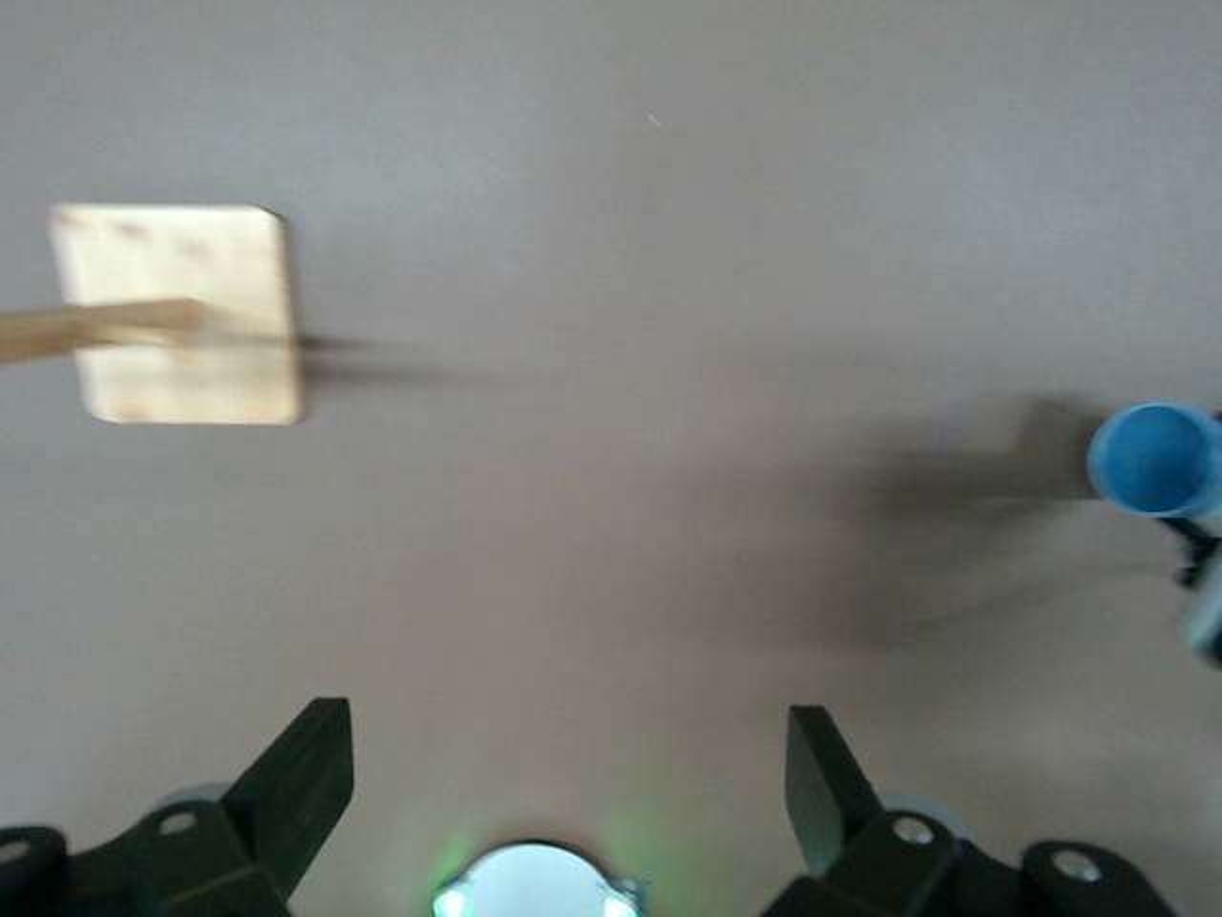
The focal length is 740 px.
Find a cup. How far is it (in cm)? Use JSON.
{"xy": [1154, 459], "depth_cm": 53.2}
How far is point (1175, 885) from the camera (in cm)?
70.9
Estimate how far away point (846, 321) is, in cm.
56.4
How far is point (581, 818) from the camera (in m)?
0.689
